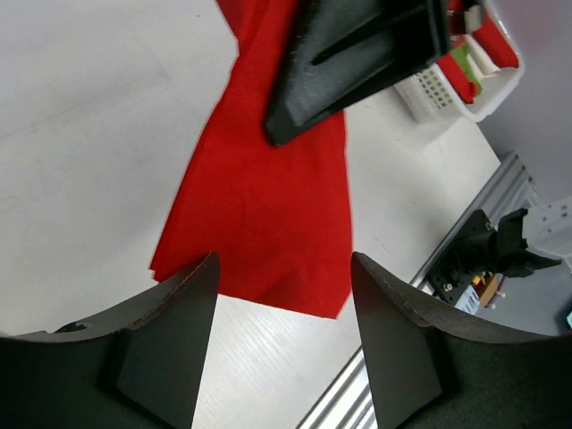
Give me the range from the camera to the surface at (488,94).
62 centimetres

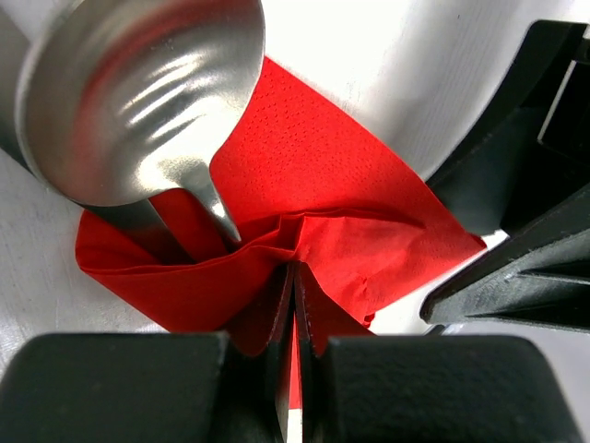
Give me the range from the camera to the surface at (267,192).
12 centimetres

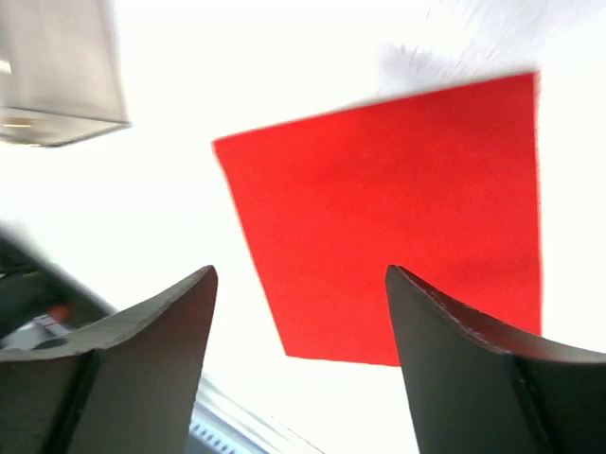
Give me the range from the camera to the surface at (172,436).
10 centimetres

